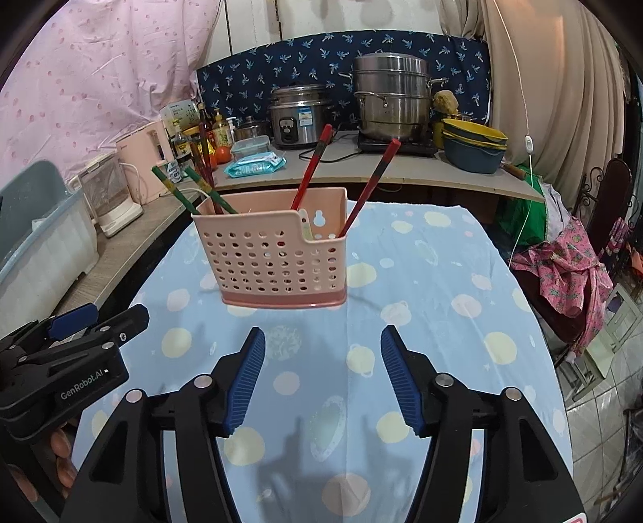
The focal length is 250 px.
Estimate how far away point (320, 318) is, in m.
0.327
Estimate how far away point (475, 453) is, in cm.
17.1
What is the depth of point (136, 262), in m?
0.455
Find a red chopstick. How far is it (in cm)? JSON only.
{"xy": [394, 146], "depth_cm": 17.8}
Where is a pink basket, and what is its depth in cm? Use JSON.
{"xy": [264, 264], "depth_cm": 29.9}
